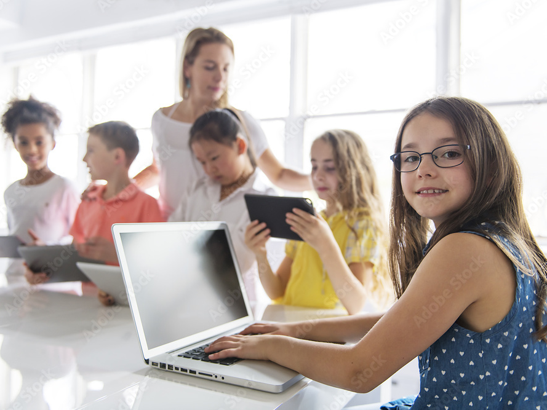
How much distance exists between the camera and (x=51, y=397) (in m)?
0.69

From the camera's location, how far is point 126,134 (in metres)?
2.02

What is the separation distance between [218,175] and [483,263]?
4.05 feet

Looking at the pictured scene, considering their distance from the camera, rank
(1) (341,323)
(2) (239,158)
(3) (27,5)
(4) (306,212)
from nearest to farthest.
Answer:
(1) (341,323), (4) (306,212), (2) (239,158), (3) (27,5)

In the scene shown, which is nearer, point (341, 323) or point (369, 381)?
point (369, 381)

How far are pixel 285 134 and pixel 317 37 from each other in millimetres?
560

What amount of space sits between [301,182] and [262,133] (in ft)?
0.91

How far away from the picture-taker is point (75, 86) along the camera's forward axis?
2947 mm

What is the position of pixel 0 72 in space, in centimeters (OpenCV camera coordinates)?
(-185, -90, 285)

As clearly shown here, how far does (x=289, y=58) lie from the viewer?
7.61 ft

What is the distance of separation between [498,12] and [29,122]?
2.36 meters

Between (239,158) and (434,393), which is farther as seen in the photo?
(239,158)

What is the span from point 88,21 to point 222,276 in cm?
226

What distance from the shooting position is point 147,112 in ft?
9.23

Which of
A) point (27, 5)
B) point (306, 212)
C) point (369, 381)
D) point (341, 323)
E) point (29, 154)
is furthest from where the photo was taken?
point (27, 5)

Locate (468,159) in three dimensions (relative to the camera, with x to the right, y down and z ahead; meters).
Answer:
(0.35, -0.08, 0.76)

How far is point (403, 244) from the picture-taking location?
3.12ft

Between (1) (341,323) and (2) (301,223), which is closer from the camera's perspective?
(1) (341,323)

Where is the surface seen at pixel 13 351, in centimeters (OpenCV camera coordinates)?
(-57, 32, 92)

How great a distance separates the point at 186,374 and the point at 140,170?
4.85ft

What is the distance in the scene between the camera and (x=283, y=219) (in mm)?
1312

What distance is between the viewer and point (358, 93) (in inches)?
87.2

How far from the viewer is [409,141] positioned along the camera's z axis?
2.68ft
